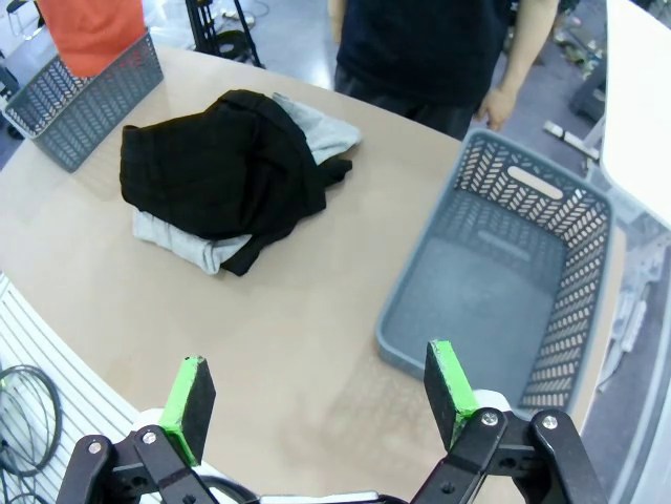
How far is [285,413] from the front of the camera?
43.7 centimetres

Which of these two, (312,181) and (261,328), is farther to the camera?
(312,181)

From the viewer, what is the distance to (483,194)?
1.752 feet

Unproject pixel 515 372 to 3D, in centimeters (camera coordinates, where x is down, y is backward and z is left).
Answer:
(14.5, -44.5, -23.4)

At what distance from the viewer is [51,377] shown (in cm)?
44.8

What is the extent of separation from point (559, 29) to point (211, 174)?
297.8 cm

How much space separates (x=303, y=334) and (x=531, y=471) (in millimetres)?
402

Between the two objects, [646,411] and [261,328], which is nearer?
[261,328]

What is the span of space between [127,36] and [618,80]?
1.11 m

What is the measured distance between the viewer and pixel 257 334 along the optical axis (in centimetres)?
47.5

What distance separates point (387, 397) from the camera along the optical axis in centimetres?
44.2

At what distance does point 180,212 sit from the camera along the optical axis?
0.43 meters

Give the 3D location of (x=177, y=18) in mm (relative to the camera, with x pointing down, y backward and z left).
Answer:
(-1608, -2028, 1047)

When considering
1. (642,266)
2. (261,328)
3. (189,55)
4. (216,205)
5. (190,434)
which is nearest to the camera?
(190,434)

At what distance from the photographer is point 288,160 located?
0.48 m

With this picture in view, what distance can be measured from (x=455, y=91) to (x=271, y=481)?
30.23 inches

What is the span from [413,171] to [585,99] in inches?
73.35

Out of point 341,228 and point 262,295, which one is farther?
point 341,228

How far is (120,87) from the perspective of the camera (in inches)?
23.00

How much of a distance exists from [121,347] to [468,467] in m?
0.52

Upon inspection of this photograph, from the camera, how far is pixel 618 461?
1090 mm

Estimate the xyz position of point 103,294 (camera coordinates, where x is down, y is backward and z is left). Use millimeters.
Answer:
(51, -498, 347)

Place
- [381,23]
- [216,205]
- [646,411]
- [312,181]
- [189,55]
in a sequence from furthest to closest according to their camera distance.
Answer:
1. [646,411]
2. [189,55]
3. [381,23]
4. [312,181]
5. [216,205]
